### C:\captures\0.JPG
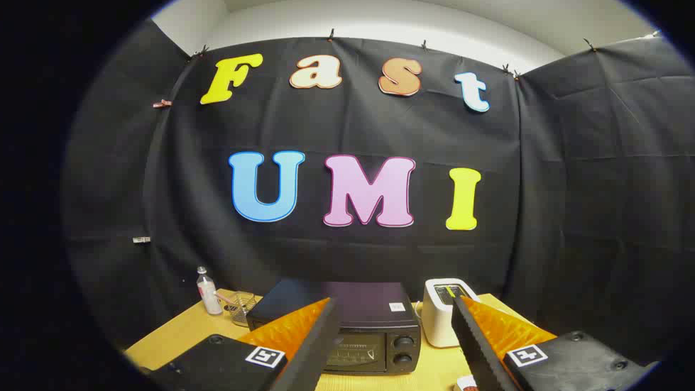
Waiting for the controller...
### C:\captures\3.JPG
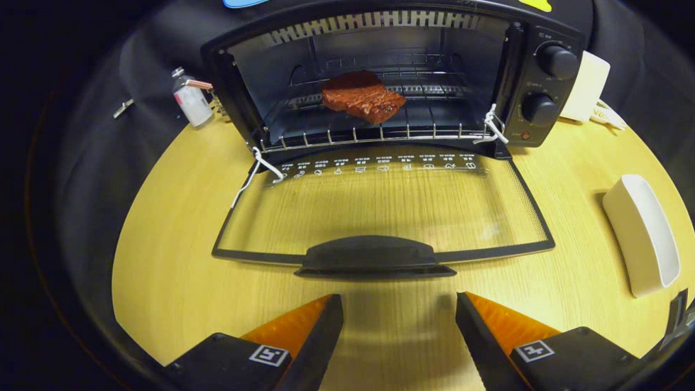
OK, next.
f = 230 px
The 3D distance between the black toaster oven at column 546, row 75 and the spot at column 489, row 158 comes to 5.0 inches.
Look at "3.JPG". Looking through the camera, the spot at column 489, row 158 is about 8.6 inches away.
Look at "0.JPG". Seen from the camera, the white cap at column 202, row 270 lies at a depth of 23.0 inches.
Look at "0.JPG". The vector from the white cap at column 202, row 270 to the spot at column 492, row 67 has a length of 69.1 inches.
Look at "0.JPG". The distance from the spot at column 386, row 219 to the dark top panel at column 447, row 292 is 17.4 inches.
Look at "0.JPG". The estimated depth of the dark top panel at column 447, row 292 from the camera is 20.6 inches.
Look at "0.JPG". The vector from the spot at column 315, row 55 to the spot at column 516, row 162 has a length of 47.0 inches.
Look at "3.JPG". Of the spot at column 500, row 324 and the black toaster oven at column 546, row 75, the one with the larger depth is the black toaster oven at column 546, row 75.
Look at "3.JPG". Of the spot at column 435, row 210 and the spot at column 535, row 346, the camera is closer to the spot at column 535, row 346.
